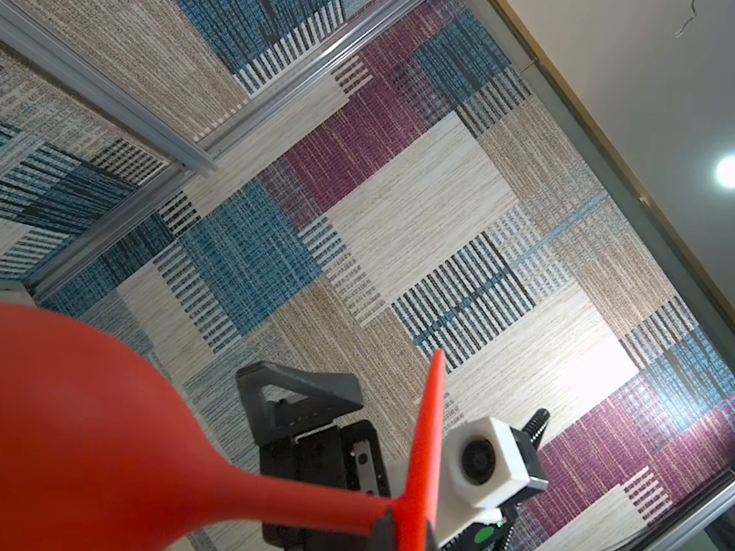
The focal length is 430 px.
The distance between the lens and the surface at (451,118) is 31 inches.
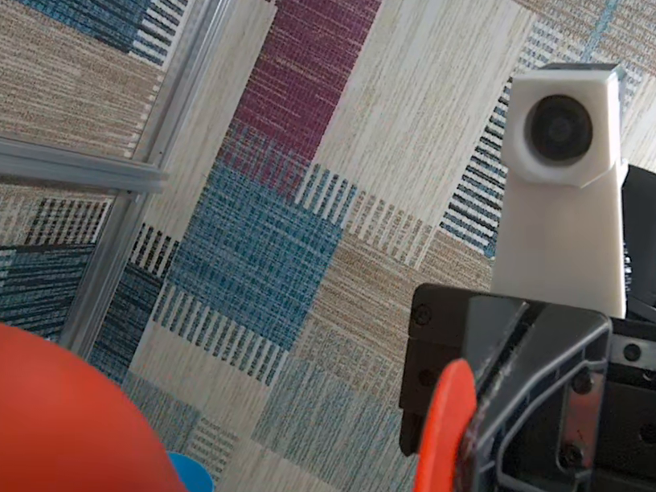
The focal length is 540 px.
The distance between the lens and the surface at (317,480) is 32 inches.
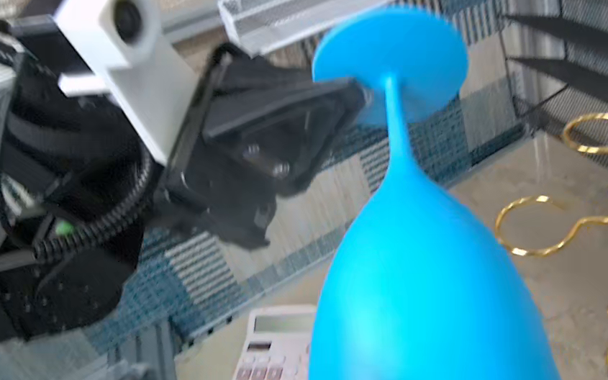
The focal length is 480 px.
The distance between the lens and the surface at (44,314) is 14 inches.
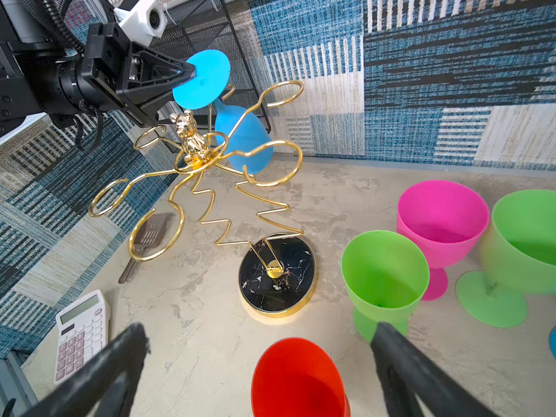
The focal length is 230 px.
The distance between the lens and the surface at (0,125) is 9 inches.
